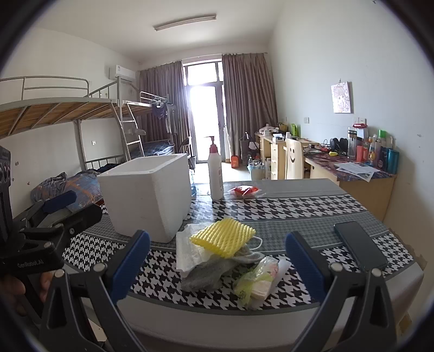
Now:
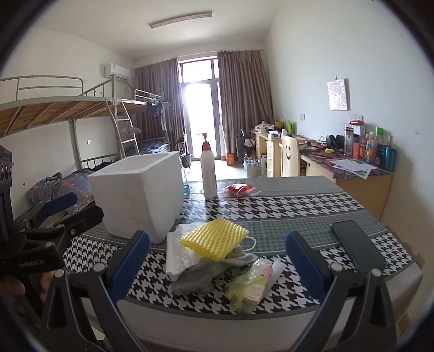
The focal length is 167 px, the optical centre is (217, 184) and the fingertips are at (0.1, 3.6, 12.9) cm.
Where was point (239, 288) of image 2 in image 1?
[246, 284]
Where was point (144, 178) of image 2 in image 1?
[155, 178]
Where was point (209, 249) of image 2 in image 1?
[219, 246]
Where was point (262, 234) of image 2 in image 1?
[268, 234]
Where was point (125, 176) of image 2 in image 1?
[136, 176]
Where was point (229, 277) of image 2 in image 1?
[236, 275]
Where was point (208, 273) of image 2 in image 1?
[218, 270]
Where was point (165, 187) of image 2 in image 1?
[174, 188]
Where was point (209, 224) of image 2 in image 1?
[218, 223]
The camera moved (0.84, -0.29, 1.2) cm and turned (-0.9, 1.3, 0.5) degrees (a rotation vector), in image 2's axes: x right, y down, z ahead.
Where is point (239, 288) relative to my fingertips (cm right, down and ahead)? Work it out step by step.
Same point in image 1: (246, 284)
Lens distortion: too large to triangulate
Estimated depth ~ 17.9 cm
Right of the camera ~ 2.8 cm
Down from the camera ~ 13.1 cm
From the fingertips = (right, down, depth) - fingertips = (2.8, 13.1, 17.9) - (0.1, 3.6, 12.9) = (2.7, 9.5, 5.0) cm
Between the fingers? no
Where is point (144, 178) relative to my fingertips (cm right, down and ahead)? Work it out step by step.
Same point in image 1: (155, 178)
Lens distortion: small
With the camera's turn undone = (155, 178) rotated by (0.9, -1.3, -0.5) degrees = (151, 176)
Parallax in x = 151 - 144 = 7 px, too small to triangulate
Estimated depth ~ 26.6 cm
Right of the camera ~ -12.4 cm
Down from the camera ~ -1.1 cm
From the fingertips = (right, down, depth) - fingertips = (-12.4, -1.1, 26.6) - (0.1, 3.6, 12.9) = (-12.5, -4.7, 13.7) cm
Between the fingers? no
